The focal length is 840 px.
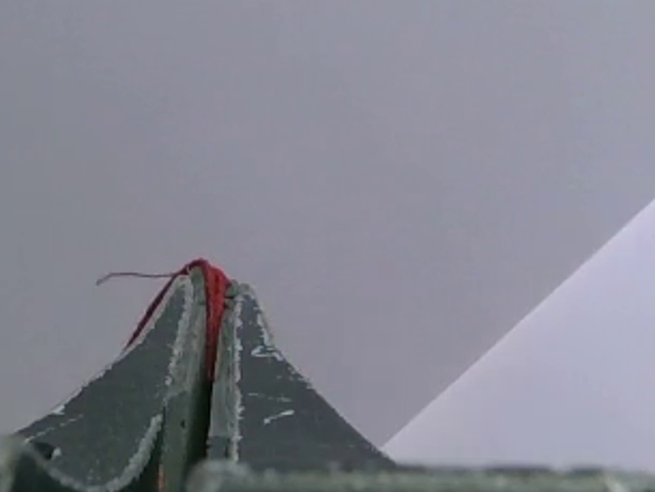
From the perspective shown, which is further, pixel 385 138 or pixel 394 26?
pixel 385 138

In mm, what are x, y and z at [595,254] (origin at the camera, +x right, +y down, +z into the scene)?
(337, 9, 1095)

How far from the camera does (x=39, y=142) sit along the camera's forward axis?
0.719 m

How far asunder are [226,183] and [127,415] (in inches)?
29.19

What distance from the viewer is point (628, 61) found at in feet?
2.966

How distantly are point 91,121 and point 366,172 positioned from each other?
0.954 feet

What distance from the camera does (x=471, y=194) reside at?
3.106 ft

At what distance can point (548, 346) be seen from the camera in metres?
1.093

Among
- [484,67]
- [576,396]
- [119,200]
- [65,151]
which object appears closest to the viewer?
[65,151]

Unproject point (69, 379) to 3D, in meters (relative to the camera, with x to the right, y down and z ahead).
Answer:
(-0.282, 0.145, 0.906)

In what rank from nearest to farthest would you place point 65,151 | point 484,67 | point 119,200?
point 65,151
point 119,200
point 484,67

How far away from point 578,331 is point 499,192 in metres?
0.233

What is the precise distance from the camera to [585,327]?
1071mm

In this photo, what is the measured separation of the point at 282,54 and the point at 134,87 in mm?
137

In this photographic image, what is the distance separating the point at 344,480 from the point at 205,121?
0.753 meters

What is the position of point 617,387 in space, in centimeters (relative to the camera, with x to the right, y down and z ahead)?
(33.4, 16.3, 101.4)

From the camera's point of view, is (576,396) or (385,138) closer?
(385,138)

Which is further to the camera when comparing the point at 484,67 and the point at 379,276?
the point at 379,276

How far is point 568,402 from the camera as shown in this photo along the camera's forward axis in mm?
1044

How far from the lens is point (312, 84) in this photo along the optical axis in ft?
2.571

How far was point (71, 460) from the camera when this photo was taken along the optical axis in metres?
0.071

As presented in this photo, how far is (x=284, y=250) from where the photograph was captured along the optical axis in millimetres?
899

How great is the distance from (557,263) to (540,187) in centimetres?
13.6
